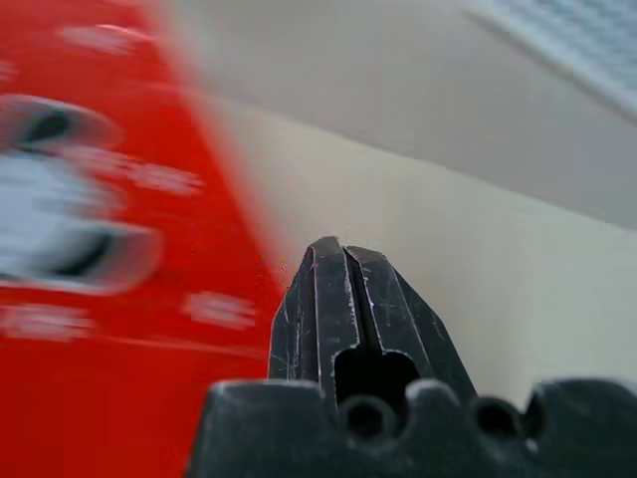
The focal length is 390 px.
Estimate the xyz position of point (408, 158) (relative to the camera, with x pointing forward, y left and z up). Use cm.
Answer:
(19.2, -4.6, 3.9)

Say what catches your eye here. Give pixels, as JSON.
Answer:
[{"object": "red lid", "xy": [91, 249]}]

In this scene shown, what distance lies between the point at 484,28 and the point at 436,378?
0.206m

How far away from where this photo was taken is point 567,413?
0.155ft

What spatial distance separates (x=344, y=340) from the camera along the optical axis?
61 mm

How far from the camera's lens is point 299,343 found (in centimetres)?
6.4

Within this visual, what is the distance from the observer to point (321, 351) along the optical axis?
0.197 ft

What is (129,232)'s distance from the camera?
11.4 cm

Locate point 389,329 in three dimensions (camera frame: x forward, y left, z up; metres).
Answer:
(0.064, -0.012, -0.015)

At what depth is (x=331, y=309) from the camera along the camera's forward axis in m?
0.067

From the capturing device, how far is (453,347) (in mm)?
64

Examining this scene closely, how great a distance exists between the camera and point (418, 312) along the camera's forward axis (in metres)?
0.069

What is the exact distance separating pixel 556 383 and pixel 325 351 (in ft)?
0.102
